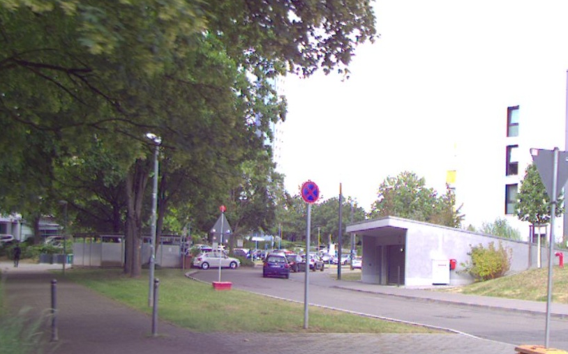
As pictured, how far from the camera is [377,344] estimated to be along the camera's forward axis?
34.8 feet

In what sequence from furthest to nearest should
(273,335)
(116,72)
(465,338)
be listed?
(465,338) → (273,335) → (116,72)

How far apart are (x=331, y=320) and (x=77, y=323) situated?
189 inches

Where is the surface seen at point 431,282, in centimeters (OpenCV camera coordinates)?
(644, 447, 2978)

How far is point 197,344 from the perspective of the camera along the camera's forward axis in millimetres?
9752

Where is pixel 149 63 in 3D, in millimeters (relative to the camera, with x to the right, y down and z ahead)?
(-1012, -814, 5292)

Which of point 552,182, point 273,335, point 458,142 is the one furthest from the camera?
point 458,142

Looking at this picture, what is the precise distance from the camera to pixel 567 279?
23.8m

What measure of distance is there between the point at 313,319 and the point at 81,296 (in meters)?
8.00

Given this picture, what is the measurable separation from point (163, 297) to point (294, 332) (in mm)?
7851

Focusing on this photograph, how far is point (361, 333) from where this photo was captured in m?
11.8

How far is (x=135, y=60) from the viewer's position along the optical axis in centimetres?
509

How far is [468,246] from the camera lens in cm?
3360

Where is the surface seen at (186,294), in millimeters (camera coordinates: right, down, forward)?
(-2820, 3282, 19680)

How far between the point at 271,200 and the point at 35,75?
2061 inches

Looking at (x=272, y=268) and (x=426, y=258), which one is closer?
(x=426, y=258)

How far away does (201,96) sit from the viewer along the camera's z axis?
10.6 metres

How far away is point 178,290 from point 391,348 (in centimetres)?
1233

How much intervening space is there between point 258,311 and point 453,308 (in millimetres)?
6936

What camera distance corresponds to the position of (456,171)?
54956mm

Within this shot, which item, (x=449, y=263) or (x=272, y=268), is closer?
(x=449, y=263)

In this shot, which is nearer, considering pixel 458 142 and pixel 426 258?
pixel 426 258

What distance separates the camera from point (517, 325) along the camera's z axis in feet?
49.1
